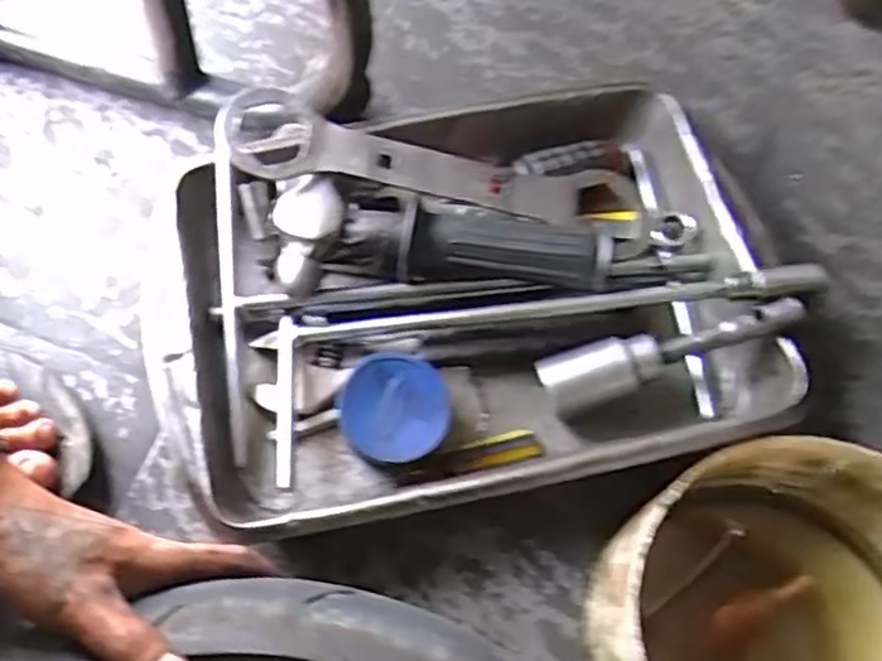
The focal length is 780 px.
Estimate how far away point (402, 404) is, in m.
0.421
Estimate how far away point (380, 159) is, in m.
0.475
